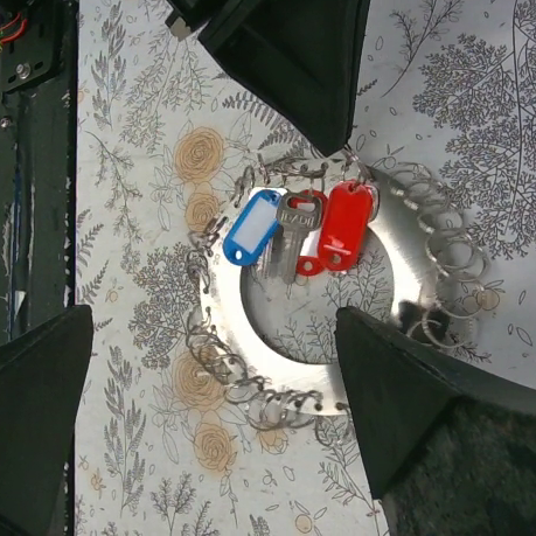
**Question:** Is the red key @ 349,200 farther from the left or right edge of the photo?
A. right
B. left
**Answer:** B. left

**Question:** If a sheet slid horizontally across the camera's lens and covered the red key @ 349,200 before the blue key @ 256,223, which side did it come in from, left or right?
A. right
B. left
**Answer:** A. right

